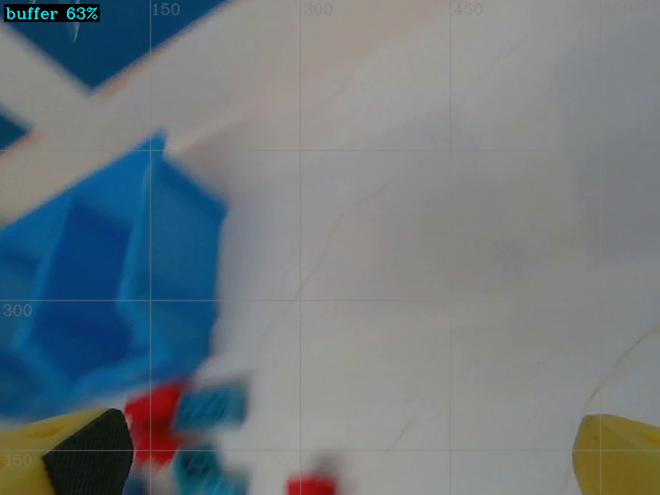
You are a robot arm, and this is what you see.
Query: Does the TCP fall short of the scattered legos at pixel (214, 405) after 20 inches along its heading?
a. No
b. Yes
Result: a
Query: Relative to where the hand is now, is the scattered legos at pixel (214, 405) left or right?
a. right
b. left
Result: b
